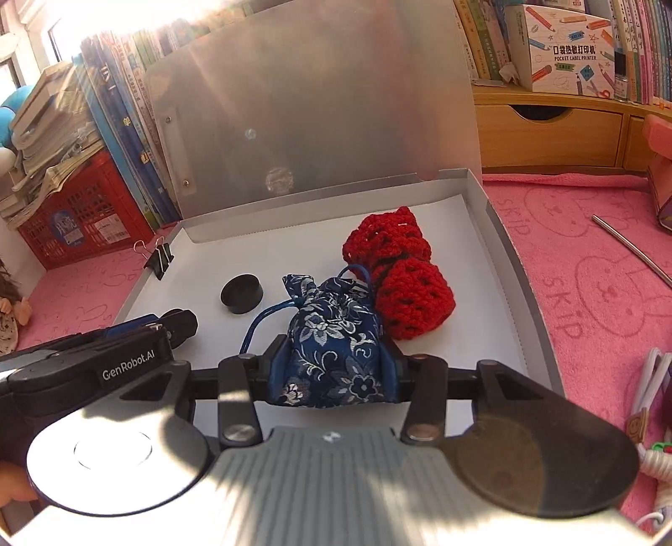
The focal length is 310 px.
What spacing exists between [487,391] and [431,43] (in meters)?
0.27

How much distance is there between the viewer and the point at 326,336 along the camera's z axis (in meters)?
0.12

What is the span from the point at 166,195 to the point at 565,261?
0.43 meters

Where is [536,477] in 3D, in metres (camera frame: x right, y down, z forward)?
(0.036, 0.037, 0.037)

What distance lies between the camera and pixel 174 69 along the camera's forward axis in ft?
0.81

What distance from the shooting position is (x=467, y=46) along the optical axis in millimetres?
259

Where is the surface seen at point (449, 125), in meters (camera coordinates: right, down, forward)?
(0.102, -0.126, 0.243)

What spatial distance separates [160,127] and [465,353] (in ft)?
1.14

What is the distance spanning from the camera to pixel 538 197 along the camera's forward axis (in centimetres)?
25.0

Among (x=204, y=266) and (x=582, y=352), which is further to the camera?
(x=204, y=266)

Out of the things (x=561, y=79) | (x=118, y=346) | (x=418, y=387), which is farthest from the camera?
(x=561, y=79)

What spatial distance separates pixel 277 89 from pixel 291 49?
0.136ft

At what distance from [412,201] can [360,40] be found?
15.6cm

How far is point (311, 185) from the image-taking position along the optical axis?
0.30 metres

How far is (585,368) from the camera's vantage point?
13.3 cm

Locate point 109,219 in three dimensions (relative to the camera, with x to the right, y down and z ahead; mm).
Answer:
(-315, -68, 356)

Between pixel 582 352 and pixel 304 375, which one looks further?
pixel 582 352

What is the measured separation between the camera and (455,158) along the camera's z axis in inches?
10.03

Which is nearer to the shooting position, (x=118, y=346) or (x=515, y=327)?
(x=118, y=346)

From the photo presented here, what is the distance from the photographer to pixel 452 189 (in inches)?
10.18

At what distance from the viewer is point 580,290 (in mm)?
170

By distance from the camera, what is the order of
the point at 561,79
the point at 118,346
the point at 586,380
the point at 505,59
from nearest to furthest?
the point at 118,346
the point at 586,380
the point at 561,79
the point at 505,59

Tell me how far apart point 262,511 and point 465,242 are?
0.23 meters
